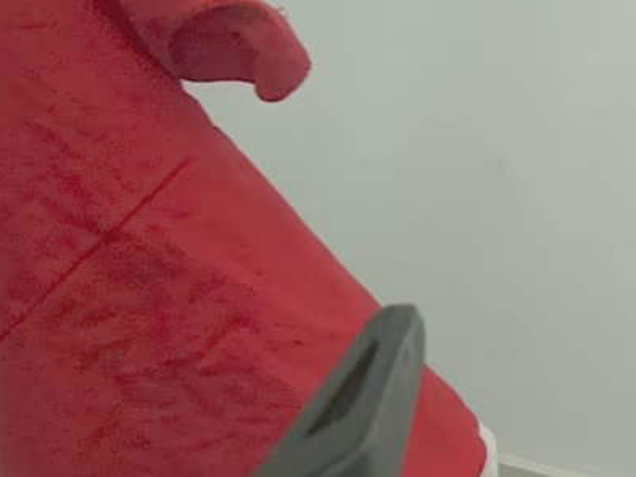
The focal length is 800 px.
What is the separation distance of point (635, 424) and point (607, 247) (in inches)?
6.99

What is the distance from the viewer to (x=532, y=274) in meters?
0.687

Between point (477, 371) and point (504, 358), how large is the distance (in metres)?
0.036

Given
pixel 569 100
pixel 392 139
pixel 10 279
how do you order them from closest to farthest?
pixel 10 279 < pixel 569 100 < pixel 392 139

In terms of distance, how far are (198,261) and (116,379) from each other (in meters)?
0.035

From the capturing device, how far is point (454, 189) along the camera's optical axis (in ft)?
2.319

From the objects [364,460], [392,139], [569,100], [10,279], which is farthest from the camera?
[392,139]

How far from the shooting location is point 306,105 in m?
0.770

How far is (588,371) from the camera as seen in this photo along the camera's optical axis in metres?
0.685

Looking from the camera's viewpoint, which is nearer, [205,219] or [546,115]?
[205,219]

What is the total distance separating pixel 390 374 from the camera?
0.096 meters

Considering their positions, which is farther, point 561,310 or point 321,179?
point 321,179

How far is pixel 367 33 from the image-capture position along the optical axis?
2.323 ft

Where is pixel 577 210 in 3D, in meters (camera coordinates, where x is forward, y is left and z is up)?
(0.640, -0.211, 0.026)

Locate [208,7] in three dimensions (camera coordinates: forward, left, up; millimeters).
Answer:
(209, 25, 55)

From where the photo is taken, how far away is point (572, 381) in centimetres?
69.9

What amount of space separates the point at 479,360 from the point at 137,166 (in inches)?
23.32

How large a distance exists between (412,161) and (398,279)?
123 mm

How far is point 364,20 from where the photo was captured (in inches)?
27.79

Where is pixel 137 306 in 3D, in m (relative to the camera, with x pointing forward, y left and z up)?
(0.212, 0.041, -0.017)

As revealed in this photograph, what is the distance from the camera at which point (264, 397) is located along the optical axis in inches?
8.39

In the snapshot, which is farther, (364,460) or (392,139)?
(392,139)

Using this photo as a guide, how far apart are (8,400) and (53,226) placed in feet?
0.145
